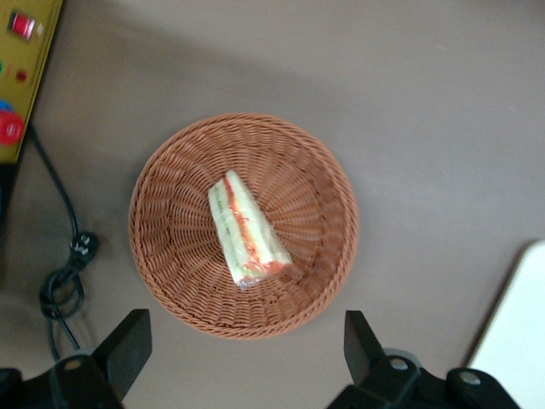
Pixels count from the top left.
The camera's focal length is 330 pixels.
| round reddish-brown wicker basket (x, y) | (170, 256) |
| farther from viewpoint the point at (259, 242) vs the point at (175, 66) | The point at (175, 66) |
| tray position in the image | (520, 332) |
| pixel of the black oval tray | Can't see any black oval tray |
